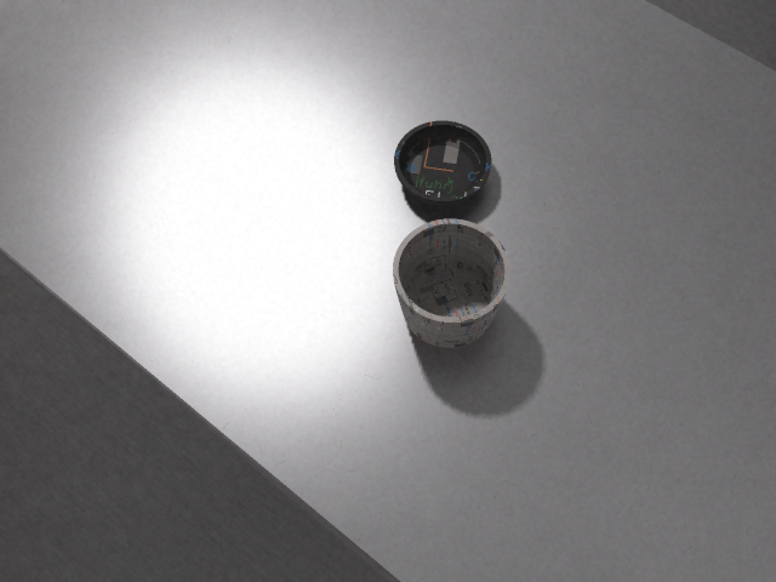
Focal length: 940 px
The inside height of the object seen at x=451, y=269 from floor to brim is 2.6in.
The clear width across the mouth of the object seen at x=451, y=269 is 3.5in.
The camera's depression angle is 63°.
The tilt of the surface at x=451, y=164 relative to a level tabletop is 0°.
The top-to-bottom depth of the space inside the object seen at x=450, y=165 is 0.7in.
